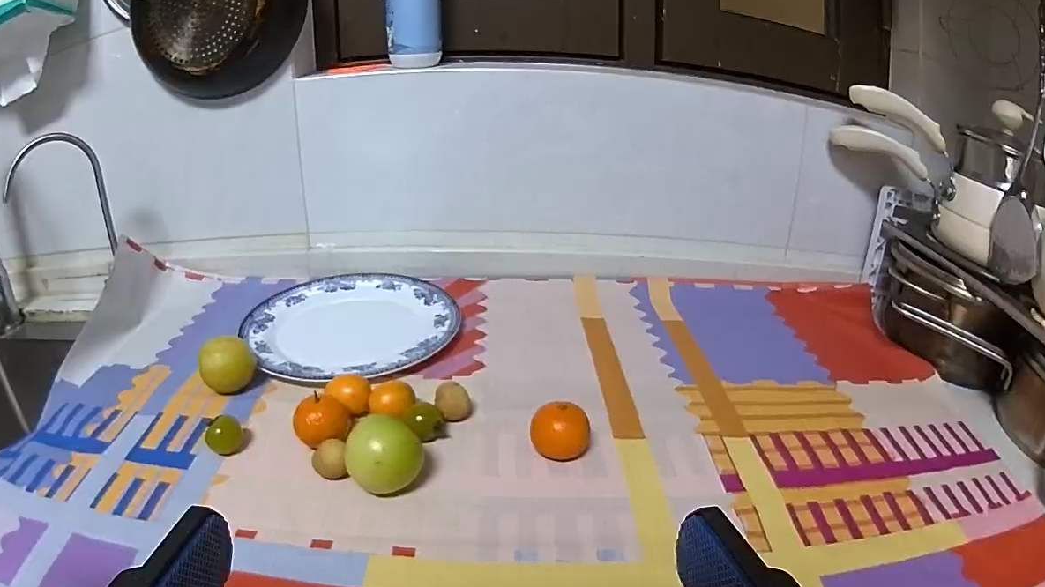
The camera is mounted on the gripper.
After rotating the photo 90 degrees counterclockwise, is the orange near [561, 424] higher or lower than the yellow-green fruit near [227, 364]?
1) higher 2) lower
1
Would swinging the camera left bring the yellow-green fruit near [227, 364] closer to the middle of the image?
1) no 2) yes
2
